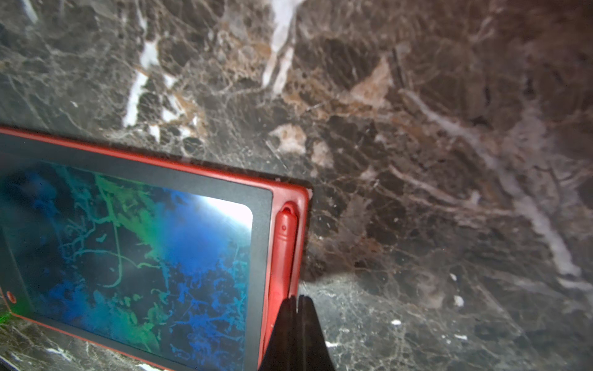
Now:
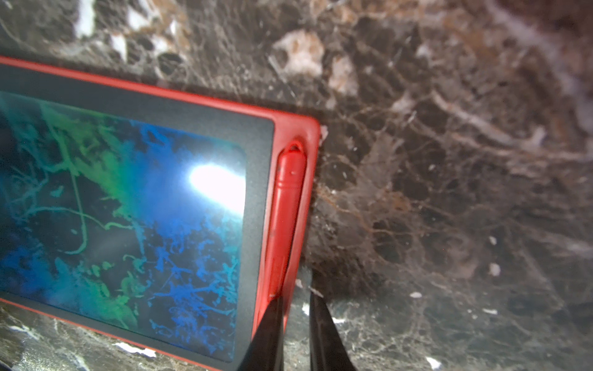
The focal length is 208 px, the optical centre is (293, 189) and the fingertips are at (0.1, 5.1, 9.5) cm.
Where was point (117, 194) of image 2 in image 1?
[149, 240]
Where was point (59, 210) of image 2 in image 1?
[101, 252]
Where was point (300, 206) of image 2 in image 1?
[295, 254]
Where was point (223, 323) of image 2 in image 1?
[233, 348]
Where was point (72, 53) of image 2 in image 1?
[119, 136]
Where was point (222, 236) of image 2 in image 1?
[233, 275]
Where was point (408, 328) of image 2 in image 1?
[393, 352]
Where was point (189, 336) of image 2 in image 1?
[204, 359]
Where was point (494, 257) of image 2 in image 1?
[457, 291]
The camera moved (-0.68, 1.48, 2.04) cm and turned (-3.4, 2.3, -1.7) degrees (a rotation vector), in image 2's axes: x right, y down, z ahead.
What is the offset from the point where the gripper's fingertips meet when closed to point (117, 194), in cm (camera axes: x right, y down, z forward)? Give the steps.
Same point in image 1: (149, 240)
Lens distortion: small, but non-square pixels can throw off triangulation
Depth ≈ 9.2 cm
Right of the camera = (x - centre x) × depth / focal length = (117 - 293) × 9.2 / 208 = -7.8 cm
Down from the camera = (y - centre y) × depth / focal length = (194 - 189) × 9.2 / 208 = 0.2 cm
From the fingertips = (right, down, depth) - fingertips = (-7.8, 0.2, 9.2) - (0.1, 5.1, 9.5) = (-7.9, -4.9, -0.3) cm
Would closing now pinch that exact spot? no
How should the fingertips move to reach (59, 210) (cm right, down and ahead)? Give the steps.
Same point in image 1: (101, 252)
Lens distortion: small
With the camera's turn undone = (101, 252) rotated by (3.4, -2.3, 1.7) degrees = (86, 235)
Disparity in x = 86 - 59 = 27 px
Pixels from centre = 86 - 293 = -207 px
Depth = (focal length × move right - pixels from centre × move ahead) / disparity = (208 × (-0.68) - (-207) × 2.04) / 27 = (-141.44 - (-422.28)) / 27 = 280.84 / 27 = 10.4 cm
Right of the camera = (x - centre x) × depth / focal length = (59 - 293) × 10.4 / 208 = -11.7 cm
Down from the camera = (y - centre y) × depth / focal length = (210 - 189) × 10.4 / 208 = 1.1 cm
From the fingertips = (right, down, depth) - fingertips = (-11.7, 1.1, 10.4) - (0.1, 5.1, 9.5) = (-11.8, -4.0, 0.9) cm
Would closing now pinch that exact spot? no
